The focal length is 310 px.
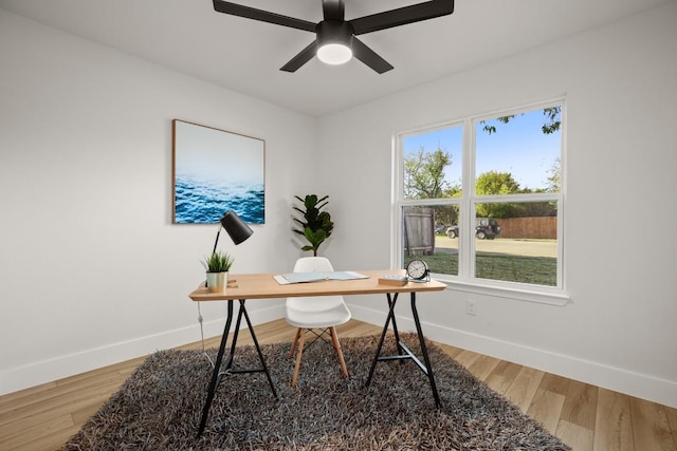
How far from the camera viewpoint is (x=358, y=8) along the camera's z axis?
82.3 inches

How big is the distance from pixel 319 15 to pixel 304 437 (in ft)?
8.76

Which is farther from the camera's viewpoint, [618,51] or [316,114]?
[316,114]

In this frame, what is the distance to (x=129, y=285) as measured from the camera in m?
2.75

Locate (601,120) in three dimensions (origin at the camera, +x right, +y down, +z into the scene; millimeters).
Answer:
(1948, -776, 2314)

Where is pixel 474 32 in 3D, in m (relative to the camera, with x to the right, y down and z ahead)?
(1.03, -1.47, 2.38)

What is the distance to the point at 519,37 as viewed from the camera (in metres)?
2.45

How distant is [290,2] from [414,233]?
2452 mm

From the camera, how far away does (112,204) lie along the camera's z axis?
265 cm

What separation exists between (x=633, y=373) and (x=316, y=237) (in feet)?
9.76

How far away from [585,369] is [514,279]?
0.81 metres

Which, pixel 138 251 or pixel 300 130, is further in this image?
pixel 300 130

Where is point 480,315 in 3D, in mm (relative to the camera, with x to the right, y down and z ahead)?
(1319, 834, 2896)

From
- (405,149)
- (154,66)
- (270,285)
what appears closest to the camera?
(270,285)

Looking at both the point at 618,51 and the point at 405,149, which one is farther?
the point at 405,149

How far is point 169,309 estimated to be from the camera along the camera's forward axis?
3002 mm

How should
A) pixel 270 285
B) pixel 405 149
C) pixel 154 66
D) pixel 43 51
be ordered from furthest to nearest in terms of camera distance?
pixel 405 149 → pixel 154 66 → pixel 43 51 → pixel 270 285

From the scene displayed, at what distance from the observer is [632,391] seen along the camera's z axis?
2.18 m

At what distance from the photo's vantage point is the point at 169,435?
1705 mm

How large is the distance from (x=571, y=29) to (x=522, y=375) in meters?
2.68

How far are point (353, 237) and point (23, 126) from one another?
311cm

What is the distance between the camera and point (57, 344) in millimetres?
2406

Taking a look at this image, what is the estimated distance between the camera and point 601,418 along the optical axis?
192 cm
